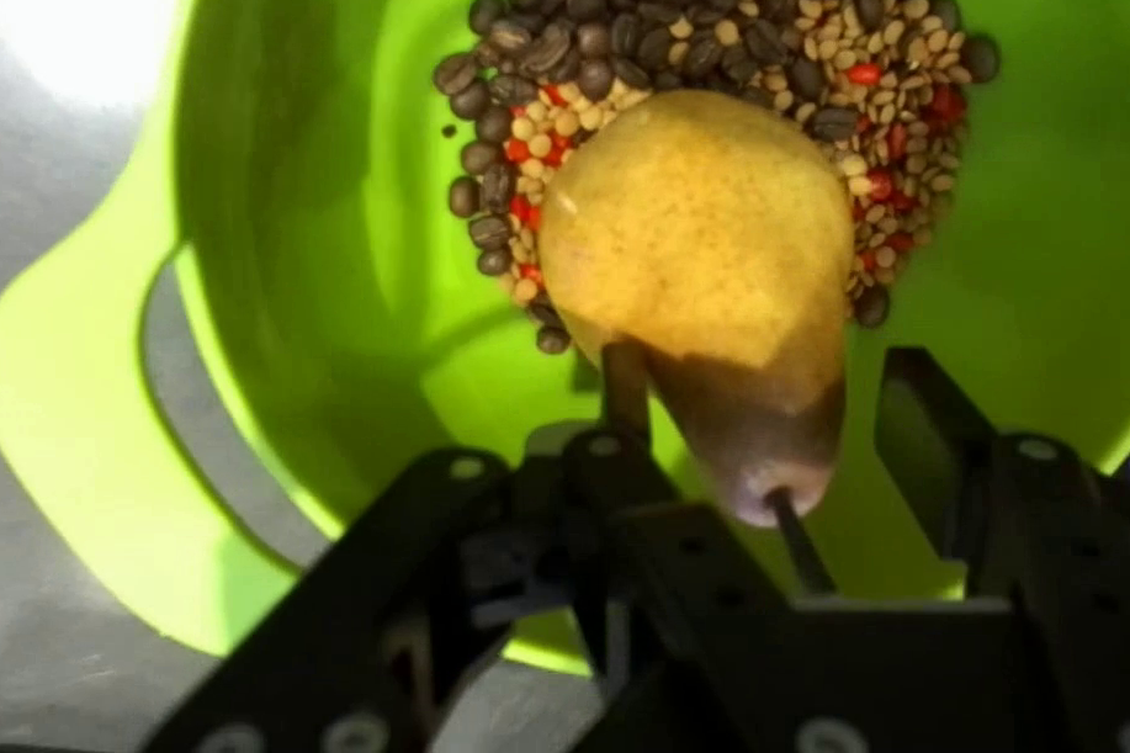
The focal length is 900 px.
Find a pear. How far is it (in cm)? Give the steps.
Location: (700, 237)
Edges: (552, 297), (848, 315)
Span in pixels = √((848 - 552)² + (315 - 297)²) = 297 px
True span ≈ 5.9 cm
Distance from the camera = focal length × true span / span in pixels = 900 × 5.9 / 297 = 17.9 cm
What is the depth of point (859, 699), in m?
0.074
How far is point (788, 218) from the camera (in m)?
0.173
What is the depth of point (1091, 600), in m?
0.088
